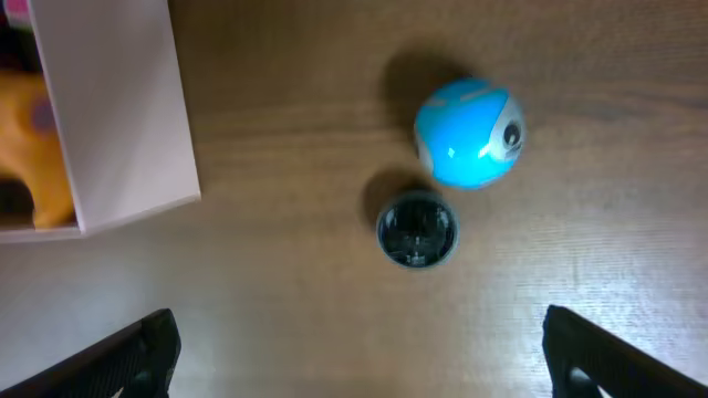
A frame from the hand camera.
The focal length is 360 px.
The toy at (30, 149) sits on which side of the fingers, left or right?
Relative to the gripper, the toy at (30, 149) is on the left.

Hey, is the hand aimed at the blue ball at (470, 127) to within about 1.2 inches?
No.

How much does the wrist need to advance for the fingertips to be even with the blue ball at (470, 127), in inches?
Depth-wise, along the approach, the blue ball at (470, 127) lies in front of the fingers by 4.3 inches.

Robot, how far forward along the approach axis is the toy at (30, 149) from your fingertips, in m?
The approach depth from the fingertips to the toy at (30, 149) is about 0.095 metres.

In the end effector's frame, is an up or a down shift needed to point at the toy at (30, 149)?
For pointing at the toy at (30, 149), the required vertical shift in gripper coordinates is up.

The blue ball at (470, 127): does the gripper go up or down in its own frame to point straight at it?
In the end effector's frame, pointing straight at the blue ball at (470, 127) requires the gripper to move up.

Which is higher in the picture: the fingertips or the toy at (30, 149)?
In the picture, the toy at (30, 149) appears higher than the fingertips.

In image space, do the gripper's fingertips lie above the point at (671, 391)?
Yes.

